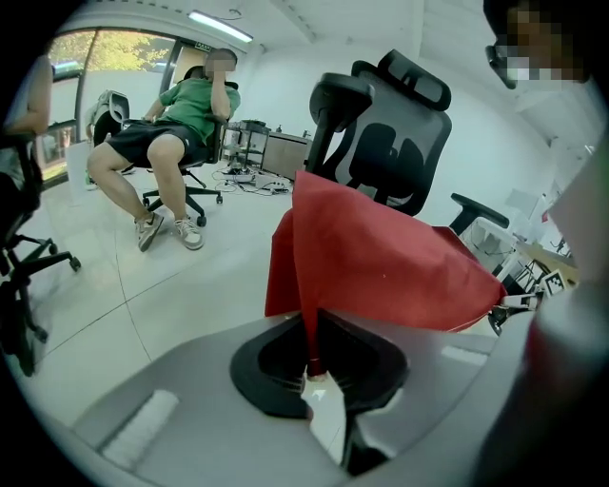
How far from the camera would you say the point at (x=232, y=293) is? ~20.1 in
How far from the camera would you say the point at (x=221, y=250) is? ~26.7 in
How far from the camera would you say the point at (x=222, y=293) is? ~19.5 in
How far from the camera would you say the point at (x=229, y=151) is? ~105.4 in
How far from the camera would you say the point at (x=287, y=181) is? ~67.0 in
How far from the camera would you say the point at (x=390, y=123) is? ~16.2 in
